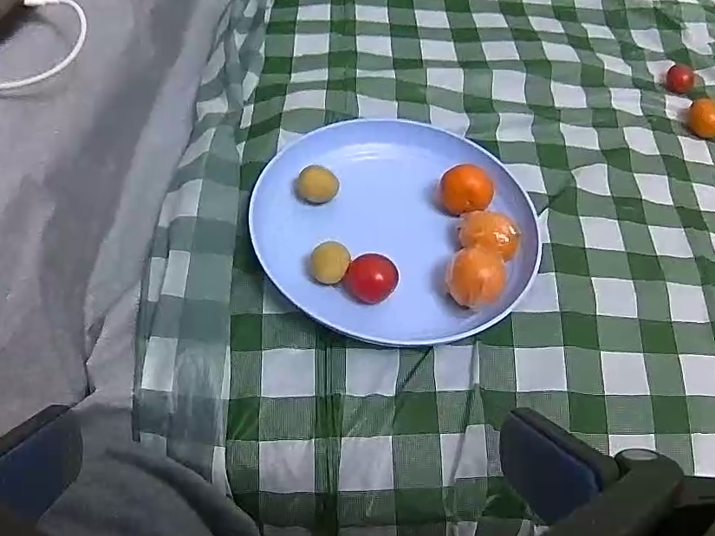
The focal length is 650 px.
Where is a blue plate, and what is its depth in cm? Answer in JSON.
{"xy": [387, 164], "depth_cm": 47.6}
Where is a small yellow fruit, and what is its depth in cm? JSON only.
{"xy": [315, 184], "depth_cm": 44.2}
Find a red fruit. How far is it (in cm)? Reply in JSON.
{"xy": [373, 274], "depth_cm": 39.4}
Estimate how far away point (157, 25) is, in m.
0.49
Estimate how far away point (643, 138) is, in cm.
50.6
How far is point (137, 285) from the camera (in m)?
0.39
